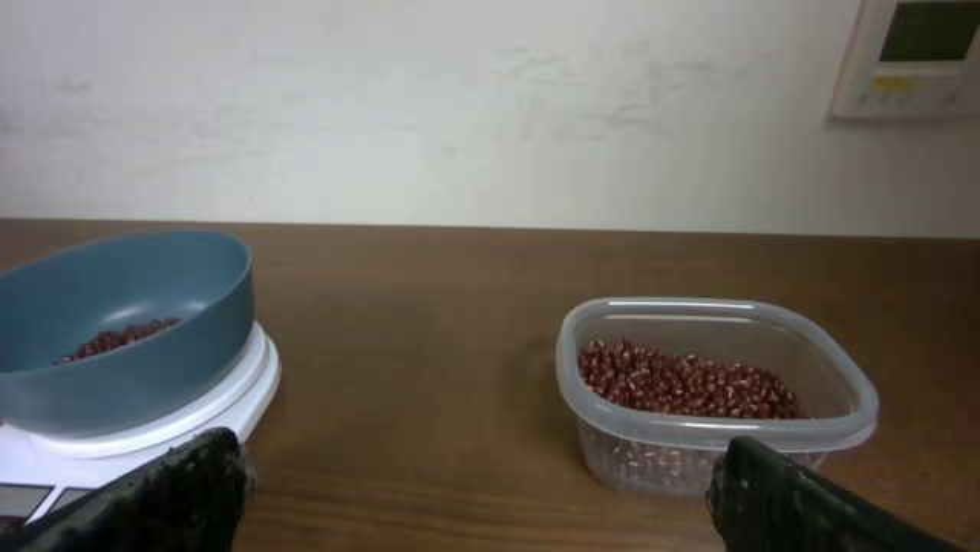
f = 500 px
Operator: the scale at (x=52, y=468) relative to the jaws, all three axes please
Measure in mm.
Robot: Left: 247 mm, down: 145 mm, forward: 136 mm
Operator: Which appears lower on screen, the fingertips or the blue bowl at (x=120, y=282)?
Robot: The fingertips
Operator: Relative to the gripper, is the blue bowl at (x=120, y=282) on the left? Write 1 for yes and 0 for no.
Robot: 1
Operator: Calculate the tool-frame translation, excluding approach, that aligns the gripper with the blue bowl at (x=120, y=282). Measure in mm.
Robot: Left: 274 mm, down: 87 mm
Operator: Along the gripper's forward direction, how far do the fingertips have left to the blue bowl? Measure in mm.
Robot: 258 mm
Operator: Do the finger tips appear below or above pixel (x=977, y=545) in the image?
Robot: Above
